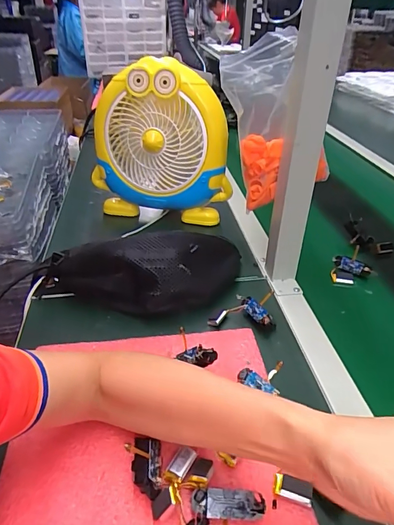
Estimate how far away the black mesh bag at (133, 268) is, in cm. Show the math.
Endpoints: (58, 288), (240, 258)
Physical size: about 25.6 cm
Size in pixels = sqrt((240 - 58)^2 + (288 - 258)^2) = 184 px
Focal length: about 390 px
Distance from the camera = focal length * physical size / size in pixels = 390 * 25.6 / 184 = 54.3 cm
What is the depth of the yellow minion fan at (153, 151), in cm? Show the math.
Endpoints: (161, 57), (161, 210)
Physical size: about 27.8 cm
Size in pixels = 210 - 57 = 153 px
Distance from the camera = focal length * physical size / size in pixels = 390 * 27.8 / 153 = 70.9 cm
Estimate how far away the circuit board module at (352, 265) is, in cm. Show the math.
Endpoints: (332, 259), (370, 273)
Physical size: about 6.5 cm
Size in pixels = sqrt((370 - 332)^2 + (273 - 259)^2) = 40 px
Distance from the camera = focal length * physical size / size in pixels = 390 * 6.5 / 40 = 63.4 cm
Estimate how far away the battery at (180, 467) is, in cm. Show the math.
Endpoints: (190, 447), (171, 480)
Physical size: about 3.3 cm
Size in pixels = sqrt((190 - 171)^2 + (480 - 447)^2) = 38 px
Distance from the camera = focal length * physical size / size in pixels = 390 * 3.3 / 38 = 33.9 cm
